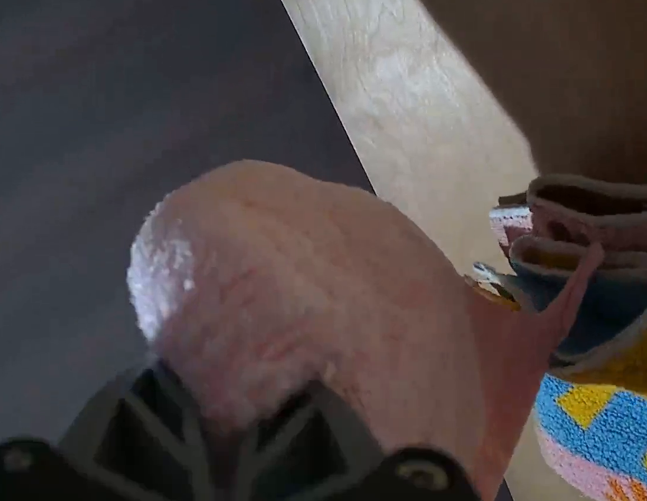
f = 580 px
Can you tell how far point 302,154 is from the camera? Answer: 100.9 cm.
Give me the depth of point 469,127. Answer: 31.8 cm.
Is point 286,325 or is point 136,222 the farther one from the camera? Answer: Point 136,222.
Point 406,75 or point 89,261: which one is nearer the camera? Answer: Point 406,75.
